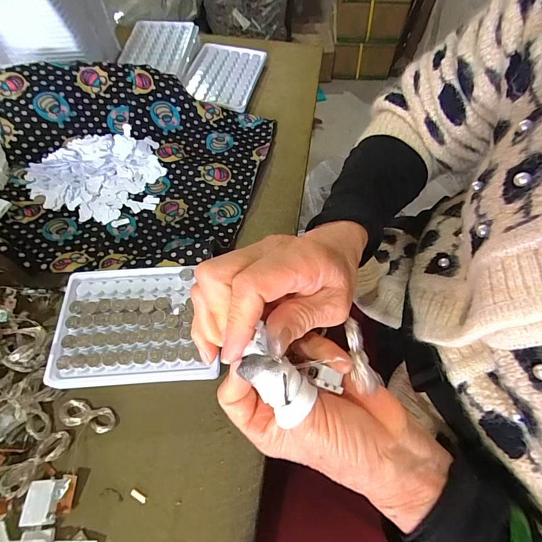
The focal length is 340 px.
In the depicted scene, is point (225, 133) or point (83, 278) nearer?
point (83, 278)

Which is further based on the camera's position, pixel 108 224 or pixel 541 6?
pixel 108 224

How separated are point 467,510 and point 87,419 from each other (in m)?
0.259

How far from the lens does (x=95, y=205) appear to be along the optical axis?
1.140 ft

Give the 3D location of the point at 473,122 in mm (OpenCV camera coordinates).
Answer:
(163, -121, 268)

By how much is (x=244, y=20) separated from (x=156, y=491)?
63.14 inches

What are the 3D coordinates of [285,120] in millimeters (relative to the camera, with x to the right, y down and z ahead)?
(19, -196, 427)

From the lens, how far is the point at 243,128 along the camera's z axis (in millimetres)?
412

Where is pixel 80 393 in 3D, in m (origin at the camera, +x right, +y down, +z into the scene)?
(-0.151, 0.096, 0.268)

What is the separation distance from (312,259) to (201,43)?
0.475 meters

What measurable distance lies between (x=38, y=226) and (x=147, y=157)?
0.437 feet

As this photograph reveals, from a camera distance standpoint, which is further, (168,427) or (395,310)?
(395,310)

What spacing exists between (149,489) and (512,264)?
0.896ft

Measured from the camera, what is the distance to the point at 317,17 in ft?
6.644

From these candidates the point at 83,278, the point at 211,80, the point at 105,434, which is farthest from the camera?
the point at 211,80

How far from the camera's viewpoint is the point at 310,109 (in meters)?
0.450

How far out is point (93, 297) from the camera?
291 millimetres

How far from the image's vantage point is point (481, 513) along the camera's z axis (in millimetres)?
196

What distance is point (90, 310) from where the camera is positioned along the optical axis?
10.89 inches

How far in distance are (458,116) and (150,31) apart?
0.438 metres

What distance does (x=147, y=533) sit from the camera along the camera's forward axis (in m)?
0.231

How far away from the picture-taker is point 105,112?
0.367m

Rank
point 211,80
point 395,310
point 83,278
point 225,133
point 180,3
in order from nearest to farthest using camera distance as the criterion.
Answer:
1. point 83,278
2. point 395,310
3. point 225,133
4. point 211,80
5. point 180,3
